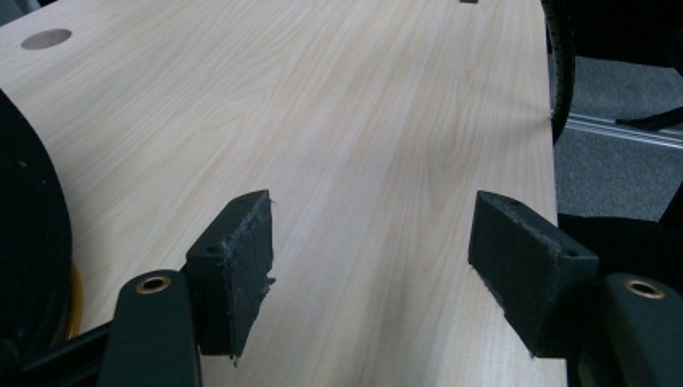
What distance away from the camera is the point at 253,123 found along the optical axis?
27.7 cm

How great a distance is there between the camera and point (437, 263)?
193mm

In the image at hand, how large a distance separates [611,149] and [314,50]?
1.301 metres

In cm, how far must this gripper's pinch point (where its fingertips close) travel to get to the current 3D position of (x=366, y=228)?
9.7

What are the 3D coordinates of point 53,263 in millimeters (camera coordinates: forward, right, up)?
(158, -131, -32)

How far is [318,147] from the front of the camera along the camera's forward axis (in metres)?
0.256

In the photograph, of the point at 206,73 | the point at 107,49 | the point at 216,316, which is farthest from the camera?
the point at 107,49

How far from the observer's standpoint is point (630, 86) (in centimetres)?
147.0

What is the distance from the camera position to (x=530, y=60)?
1.072ft

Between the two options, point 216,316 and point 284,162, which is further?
point 284,162

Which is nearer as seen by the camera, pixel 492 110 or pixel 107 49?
pixel 492 110

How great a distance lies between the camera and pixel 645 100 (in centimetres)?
140.2

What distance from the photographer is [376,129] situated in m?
0.268

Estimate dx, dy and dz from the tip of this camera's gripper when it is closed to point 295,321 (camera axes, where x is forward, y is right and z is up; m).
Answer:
(0.060, -0.033, -0.056)

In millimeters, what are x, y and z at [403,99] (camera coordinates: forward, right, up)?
(293, 52, 79)

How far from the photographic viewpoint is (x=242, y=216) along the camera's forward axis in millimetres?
86

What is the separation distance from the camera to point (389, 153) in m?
0.250

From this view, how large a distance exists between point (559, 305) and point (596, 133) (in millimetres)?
1519

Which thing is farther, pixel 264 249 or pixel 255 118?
pixel 255 118

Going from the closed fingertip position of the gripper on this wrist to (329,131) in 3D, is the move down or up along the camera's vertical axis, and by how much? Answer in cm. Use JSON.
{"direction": "up", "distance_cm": 5.5}

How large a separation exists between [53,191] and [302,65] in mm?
223

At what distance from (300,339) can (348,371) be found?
0.027 m

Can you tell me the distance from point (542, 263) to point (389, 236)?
0.437 ft

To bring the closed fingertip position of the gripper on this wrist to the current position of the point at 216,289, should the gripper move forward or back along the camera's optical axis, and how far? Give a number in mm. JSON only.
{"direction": "back", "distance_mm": 43}

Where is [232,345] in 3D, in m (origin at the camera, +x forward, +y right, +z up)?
(0.074, -0.023, -0.032)

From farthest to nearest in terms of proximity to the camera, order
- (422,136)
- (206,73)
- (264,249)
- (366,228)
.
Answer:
(206,73), (422,136), (366,228), (264,249)
